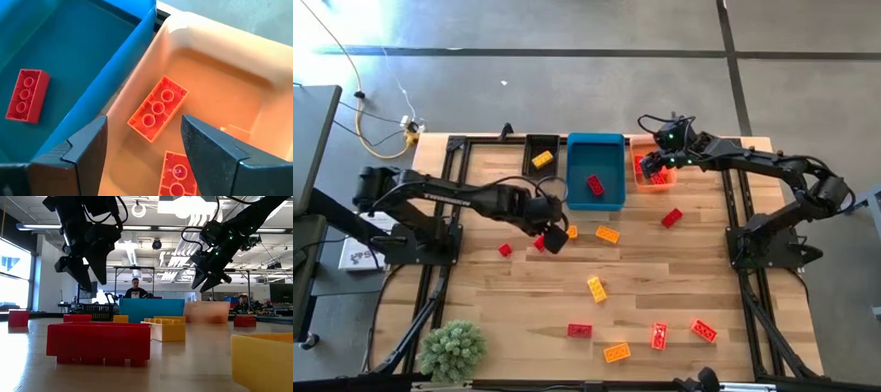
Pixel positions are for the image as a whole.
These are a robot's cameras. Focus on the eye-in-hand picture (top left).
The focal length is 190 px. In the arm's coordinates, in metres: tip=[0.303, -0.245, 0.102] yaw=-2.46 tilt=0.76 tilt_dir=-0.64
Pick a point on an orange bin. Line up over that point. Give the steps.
Orange bin: pixel (242, 60)
Spot straight below the gripper: (160, 143)
Error right in the picture: about 0.091 m
Error up in the picture: about 0.078 m
Picture right, in the arm's axes = (cos(yaw), sin(yaw)) = (cos(-2.46), sin(-2.46)) = (-0.777, -0.630)
Picture up, in the arm's axes = (-sin(yaw), cos(yaw)) = (0.630, -0.777)
Move = error right * picture right + error up * picture up = 0.091 * (-0.777, -0.630) + 0.078 * (0.630, -0.777) = (-0.022, -0.118) m
Goal = tip + move = (0.303, -0.245) + (-0.022, -0.118) = (0.281, -0.363) m
Distance to move = sqrt((-0.022)^2 + (-0.118)^2) = 0.120 m
Lined up before the move (within 0.02 m)? 0.120 >= 0.02, so no
